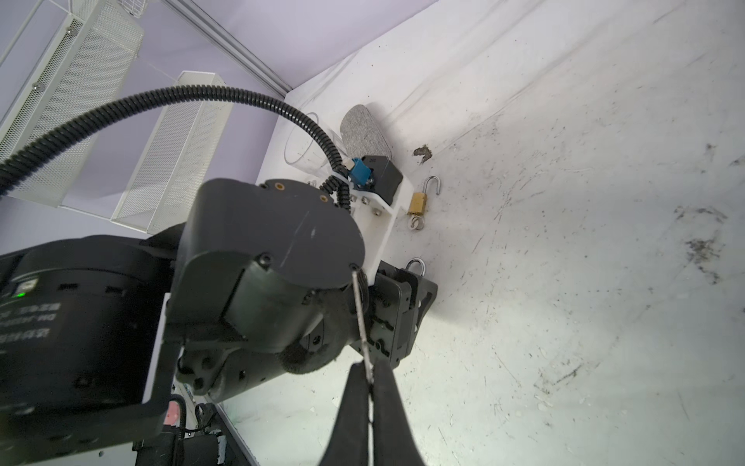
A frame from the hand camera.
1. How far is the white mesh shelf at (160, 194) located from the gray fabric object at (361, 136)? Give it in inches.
18.9 inches
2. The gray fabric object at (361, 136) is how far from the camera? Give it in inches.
15.3 inches
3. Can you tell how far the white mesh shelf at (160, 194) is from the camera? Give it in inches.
22.3 inches
